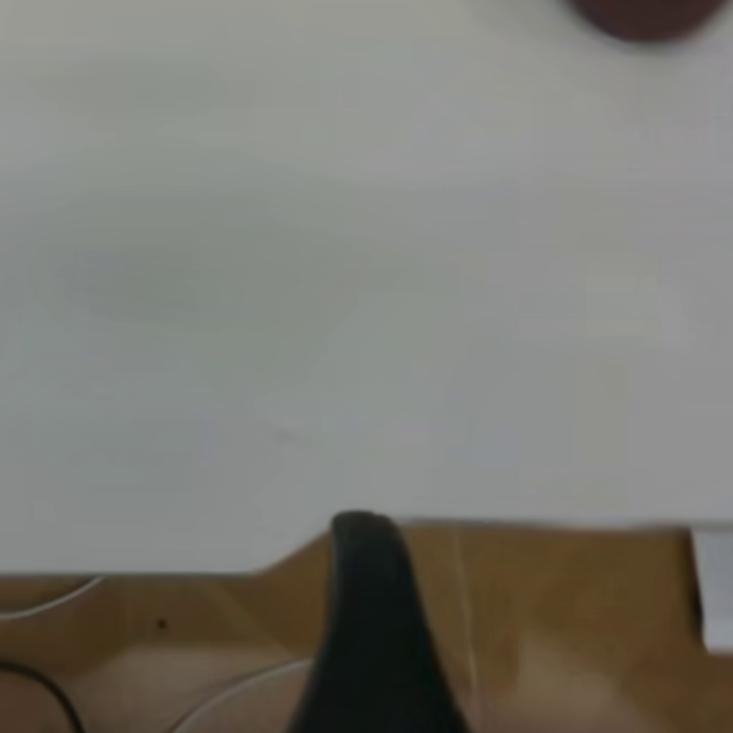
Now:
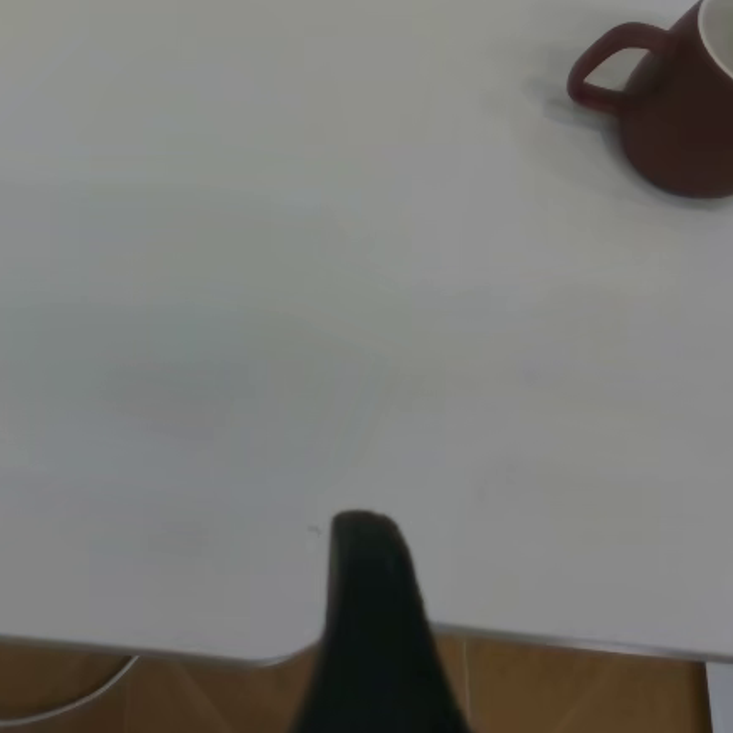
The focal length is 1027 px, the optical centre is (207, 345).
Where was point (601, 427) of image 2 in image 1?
[562, 297]
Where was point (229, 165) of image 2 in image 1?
[156, 55]
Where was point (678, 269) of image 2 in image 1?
[635, 121]
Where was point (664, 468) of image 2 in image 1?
[628, 331]
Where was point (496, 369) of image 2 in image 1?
[452, 247]
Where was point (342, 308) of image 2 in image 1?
[288, 200]
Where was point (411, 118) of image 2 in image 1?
out of view
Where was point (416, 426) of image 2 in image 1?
[374, 316]
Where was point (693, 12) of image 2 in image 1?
out of view
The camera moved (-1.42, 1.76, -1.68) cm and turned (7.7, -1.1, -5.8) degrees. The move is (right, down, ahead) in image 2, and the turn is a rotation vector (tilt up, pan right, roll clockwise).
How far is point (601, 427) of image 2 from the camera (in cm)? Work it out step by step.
Same point in image 1: (562, 297)
Lens distortion: small
Corrected for the turn = (562, 297) rotated by (-7.7, 1.1, 5.8) degrees = (582, 473)
Disparity in y = 473 - 427 = 46 px
Pixels from centre = 473 - 345 = 128 px
Depth = (focal length * move down - pixels from centre * move ahead) / disparity = (1027 * 1.76 - 128 * (-1.68)) / 46 = (1807.52 - (-215.04)) / 46 = 2022.56 / 46 = 44.0 cm
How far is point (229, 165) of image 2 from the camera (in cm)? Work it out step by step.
Same point in image 1: (156, 55)
Lens distortion: small
Corrected for the turn = (156, 55) rotated by (-7.7, 1.1, 5.8) degrees = (199, 197)
Disparity in y = 197 - 165 = 32 px
Pixels from centre = 197 - 345 = -148 px
Depth = (focal length * move down - pixels from centre * move ahead) / disparity = (1027 * 1.76 - (-148) * (-1.68)) / 32 = (1807.52 - 248.64) / 32 = 1558.88 / 32 = 48.7 cm
